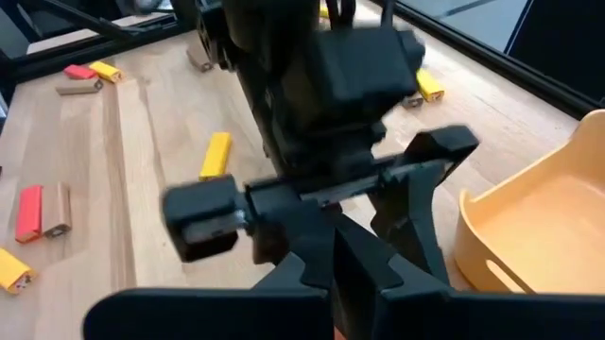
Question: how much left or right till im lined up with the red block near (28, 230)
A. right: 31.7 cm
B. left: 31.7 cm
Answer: B.

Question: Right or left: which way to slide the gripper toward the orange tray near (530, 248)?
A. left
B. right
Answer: B.

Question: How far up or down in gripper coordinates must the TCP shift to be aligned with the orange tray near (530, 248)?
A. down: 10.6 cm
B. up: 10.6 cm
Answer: A.

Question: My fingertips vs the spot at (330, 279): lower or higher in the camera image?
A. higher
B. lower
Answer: A.

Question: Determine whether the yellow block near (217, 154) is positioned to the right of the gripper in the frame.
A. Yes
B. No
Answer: B.

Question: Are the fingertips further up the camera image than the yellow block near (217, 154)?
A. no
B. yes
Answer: A.

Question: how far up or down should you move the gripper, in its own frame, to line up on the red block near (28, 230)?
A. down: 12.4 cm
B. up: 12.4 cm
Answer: A.

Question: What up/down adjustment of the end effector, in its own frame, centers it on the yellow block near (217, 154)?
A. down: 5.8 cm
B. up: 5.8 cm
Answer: A.

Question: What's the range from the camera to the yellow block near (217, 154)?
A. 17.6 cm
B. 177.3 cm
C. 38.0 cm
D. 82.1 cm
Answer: C.

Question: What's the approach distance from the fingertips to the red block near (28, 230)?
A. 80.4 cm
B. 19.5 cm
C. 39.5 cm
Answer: B.

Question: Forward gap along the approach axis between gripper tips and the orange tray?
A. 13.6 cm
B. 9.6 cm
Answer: A.

